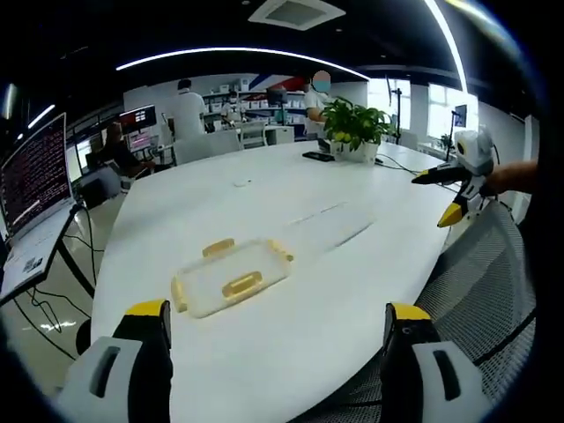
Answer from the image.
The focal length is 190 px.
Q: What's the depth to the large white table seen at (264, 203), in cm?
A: 48.6 cm
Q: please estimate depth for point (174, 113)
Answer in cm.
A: 189.7 cm
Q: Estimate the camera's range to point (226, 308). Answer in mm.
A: 227 mm
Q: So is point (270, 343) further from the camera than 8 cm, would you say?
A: yes
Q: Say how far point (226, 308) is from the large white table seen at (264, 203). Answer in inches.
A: 12.1 in
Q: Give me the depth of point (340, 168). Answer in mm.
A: 738 mm
